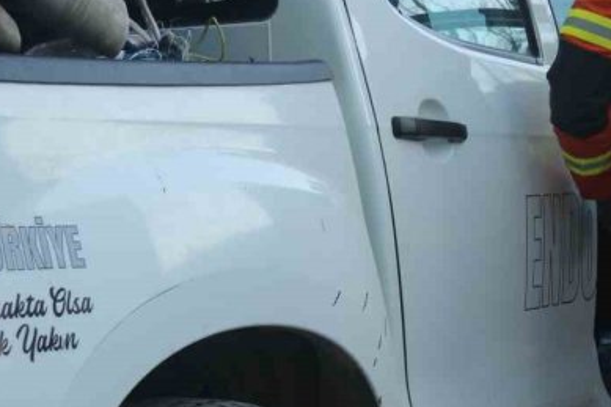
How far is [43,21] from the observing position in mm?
2585

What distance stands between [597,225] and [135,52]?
1539 millimetres

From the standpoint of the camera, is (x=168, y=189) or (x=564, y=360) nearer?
(x=168, y=189)

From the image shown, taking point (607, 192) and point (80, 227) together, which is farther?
point (607, 192)

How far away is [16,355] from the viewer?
80.5 inches

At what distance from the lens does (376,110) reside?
3077mm

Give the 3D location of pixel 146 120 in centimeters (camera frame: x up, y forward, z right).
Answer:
(13, 241, -25)

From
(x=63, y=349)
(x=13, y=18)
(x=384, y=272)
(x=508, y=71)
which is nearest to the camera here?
(x=63, y=349)

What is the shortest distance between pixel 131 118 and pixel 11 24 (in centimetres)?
26

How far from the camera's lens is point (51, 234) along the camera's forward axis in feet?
6.98

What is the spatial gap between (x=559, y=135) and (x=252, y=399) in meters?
0.99

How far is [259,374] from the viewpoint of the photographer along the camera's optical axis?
2.94m

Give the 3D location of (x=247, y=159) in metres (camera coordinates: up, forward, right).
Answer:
(0.07, 2.64, -0.10)

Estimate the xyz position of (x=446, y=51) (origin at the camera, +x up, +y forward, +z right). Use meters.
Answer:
(0.33, 3.38, 0.31)

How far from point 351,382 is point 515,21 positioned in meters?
1.30

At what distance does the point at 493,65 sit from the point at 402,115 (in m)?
0.49

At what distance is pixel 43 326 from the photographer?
209 centimetres

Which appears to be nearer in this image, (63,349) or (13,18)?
(63,349)

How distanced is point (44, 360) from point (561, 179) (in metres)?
1.91

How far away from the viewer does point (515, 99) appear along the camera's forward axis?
3.60 meters

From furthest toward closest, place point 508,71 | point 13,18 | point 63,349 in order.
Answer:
point 508,71, point 13,18, point 63,349

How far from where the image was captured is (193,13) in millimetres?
3340

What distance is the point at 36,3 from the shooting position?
253 centimetres
